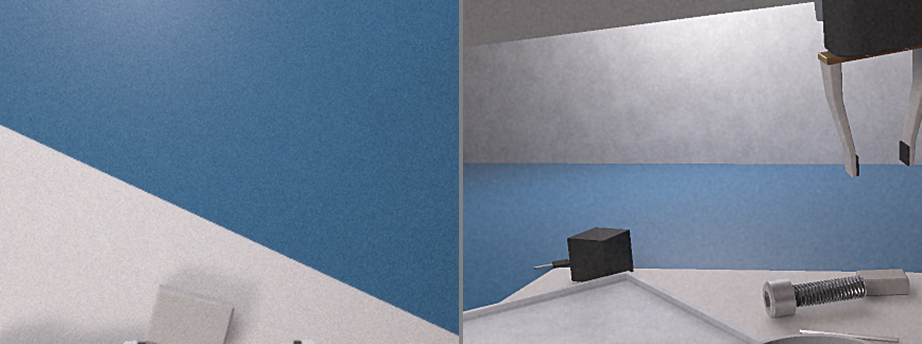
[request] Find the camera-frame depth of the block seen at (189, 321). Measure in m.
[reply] 0.223
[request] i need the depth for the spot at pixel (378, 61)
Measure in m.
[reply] 0.268
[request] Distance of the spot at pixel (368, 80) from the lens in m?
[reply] 0.266
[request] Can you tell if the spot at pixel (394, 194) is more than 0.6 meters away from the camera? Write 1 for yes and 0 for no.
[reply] 0
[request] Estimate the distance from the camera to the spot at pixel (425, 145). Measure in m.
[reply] 0.266
